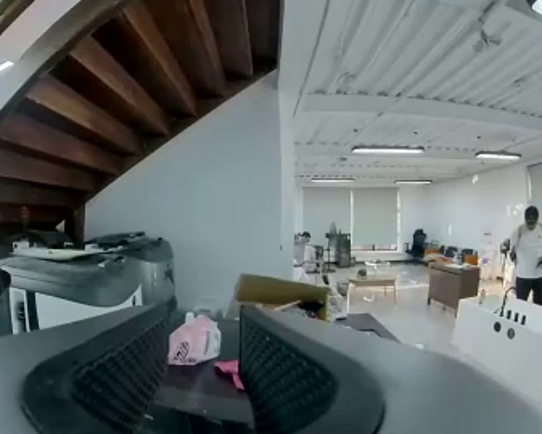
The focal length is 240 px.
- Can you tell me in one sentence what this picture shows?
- A wide-angle view from a gripper shows a bright, white-walled workspace with a wooden staircase overhead, desks in the background and a person standing on the right.
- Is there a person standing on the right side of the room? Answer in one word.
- Yes
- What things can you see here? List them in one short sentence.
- I can see black gripper fingers, a pale plastic-looking bag, a pink item, an open cardboard box, wooden stairs, desks, ceiling lights and a person.
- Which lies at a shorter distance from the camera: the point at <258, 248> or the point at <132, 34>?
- Measured from the camera, the closer of the point at <258, 248> and the point at <132, 34> is the point at <132, 34>.
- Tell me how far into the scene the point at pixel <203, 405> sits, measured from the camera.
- The range from the camera to the point at pixel <203, 405> is 48.8 cm.
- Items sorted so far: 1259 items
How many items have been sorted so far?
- 1259 items
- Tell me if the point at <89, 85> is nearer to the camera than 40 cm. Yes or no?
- no
